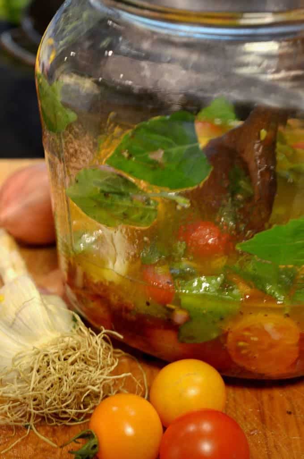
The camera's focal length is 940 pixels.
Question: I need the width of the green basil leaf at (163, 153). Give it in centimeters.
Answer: Measured across, the green basil leaf at (163, 153) comes to 2.6 centimeters.

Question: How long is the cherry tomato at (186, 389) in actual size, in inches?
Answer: At full length, the cherry tomato at (186, 389) measures close to 1.2 inches.

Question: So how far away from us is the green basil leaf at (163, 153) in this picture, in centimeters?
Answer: The camera is separated from the green basil leaf at (163, 153) by 34.4 centimeters.

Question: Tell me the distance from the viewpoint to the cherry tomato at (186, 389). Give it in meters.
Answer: Measured from the camera, the cherry tomato at (186, 389) is 0.364 meters away.

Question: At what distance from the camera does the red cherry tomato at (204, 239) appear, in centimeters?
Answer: From the lens, the red cherry tomato at (204, 239) is about 36.0 centimeters away.

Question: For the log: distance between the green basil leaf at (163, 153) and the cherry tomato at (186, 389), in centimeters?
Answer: Taking depth into account, the green basil leaf at (163, 153) and the cherry tomato at (186, 389) are 9.3 centimeters apart.

